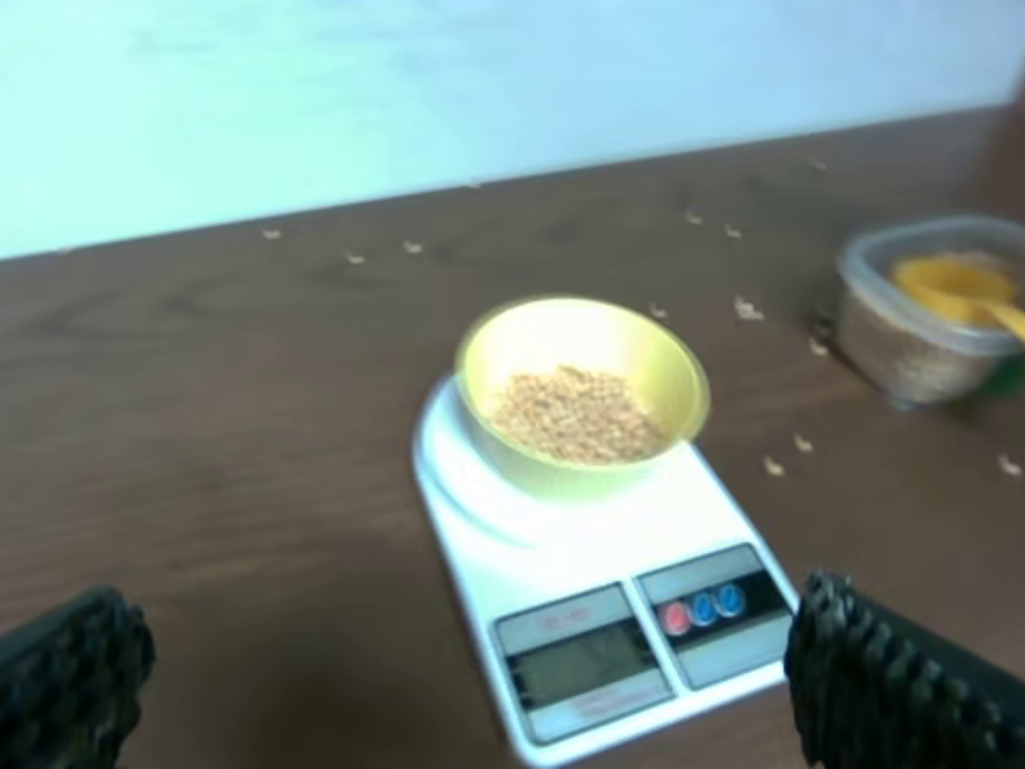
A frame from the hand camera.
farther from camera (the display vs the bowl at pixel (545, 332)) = bowl
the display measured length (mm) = 59
